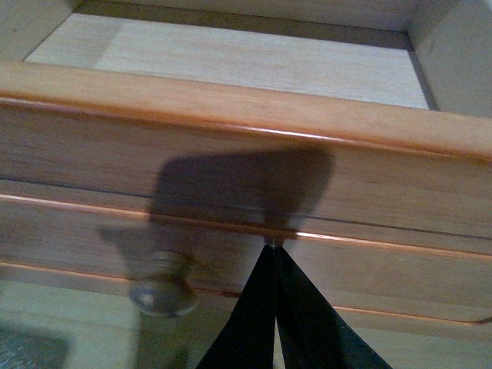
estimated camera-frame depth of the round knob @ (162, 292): 102 millimetres
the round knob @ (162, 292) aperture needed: 19 millimetres
